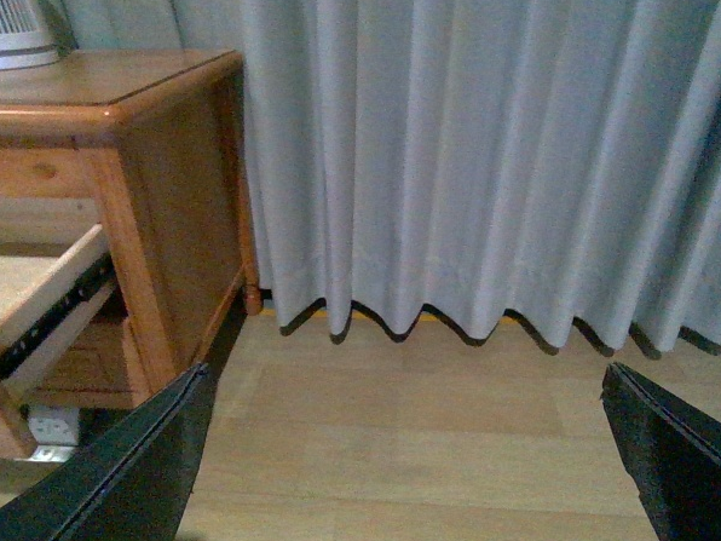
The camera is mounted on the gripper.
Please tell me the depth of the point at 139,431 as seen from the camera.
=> 7.8 cm
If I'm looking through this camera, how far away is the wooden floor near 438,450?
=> 73.2 cm
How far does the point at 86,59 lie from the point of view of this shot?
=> 68.3 cm
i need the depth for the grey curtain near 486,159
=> 76.2 cm
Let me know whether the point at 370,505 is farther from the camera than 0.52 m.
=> yes
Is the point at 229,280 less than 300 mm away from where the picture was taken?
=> no
